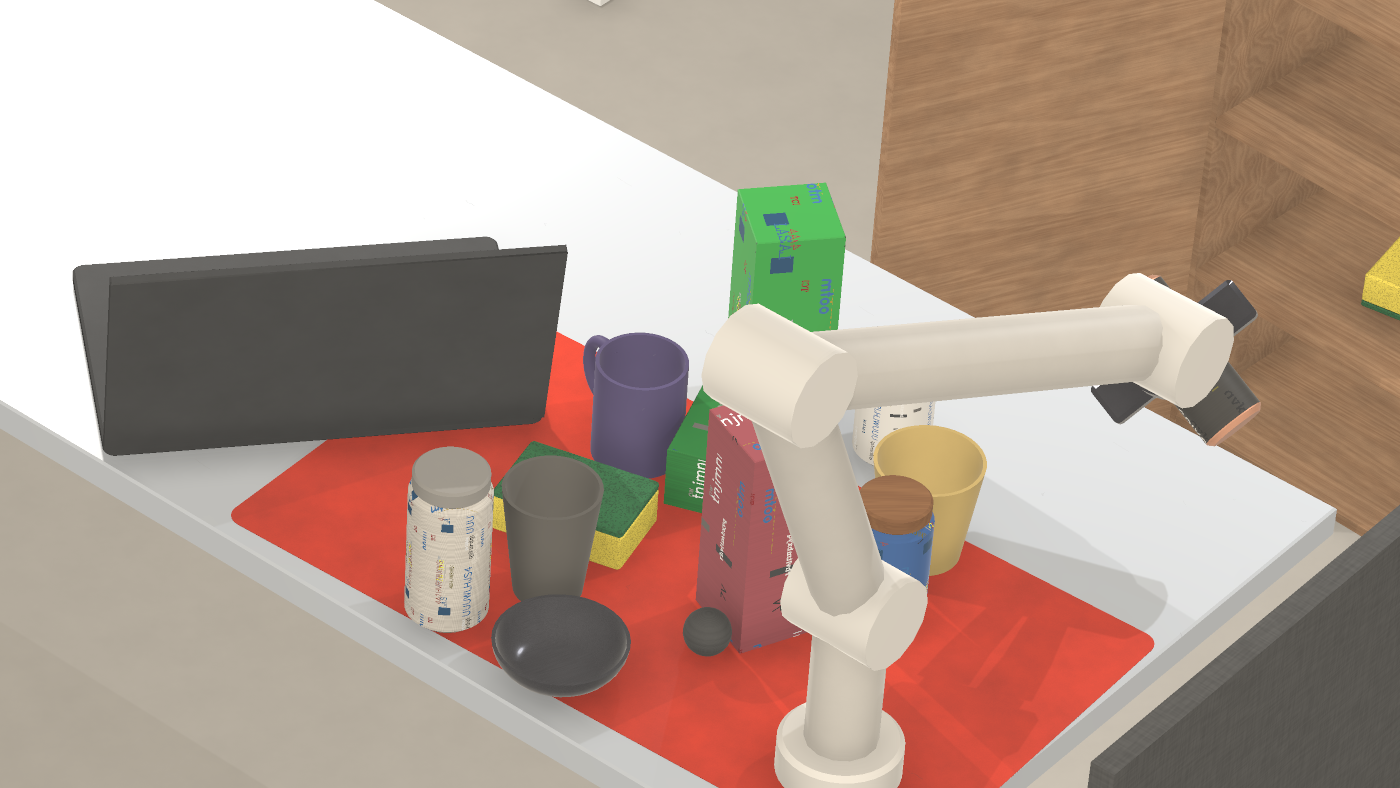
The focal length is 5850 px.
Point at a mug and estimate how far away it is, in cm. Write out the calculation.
Location: (635, 399)
Edge pixels: (636, 333), (636, 474)
Span in pixels = 474 − 333 = 141 px
True span ≈ 11.2 cm
Distance from the camera = focal length × true span / span in pixels = 5850 × 11.2 / 141 = 464.7 cm
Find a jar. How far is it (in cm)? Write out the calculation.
Location: (449, 540)
Edge pixels: (446, 632), (452, 447)
Span in pixels = √((452 − 446)² + (632 − 447)²) = 185 px
True span ≈ 14.6 cm
Distance from the camera = focal length × true span / span in pixels = 5850 × 14.6 / 185 = 461.7 cm
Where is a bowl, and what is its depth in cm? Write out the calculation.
Location: (560, 644)
Edge pixels: (492, 645), (630, 645)
Span in pixels = 630 − 492 = 138 px
True span ≈ 10.4 cm
Distance from the camera = focal length × true span / span in pixels = 5850 × 10.4 / 138 = 440.9 cm
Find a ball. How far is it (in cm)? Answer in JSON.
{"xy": [707, 631], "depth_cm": 443.6}
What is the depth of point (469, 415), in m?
4.647
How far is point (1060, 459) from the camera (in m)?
4.675
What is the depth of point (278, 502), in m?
4.577
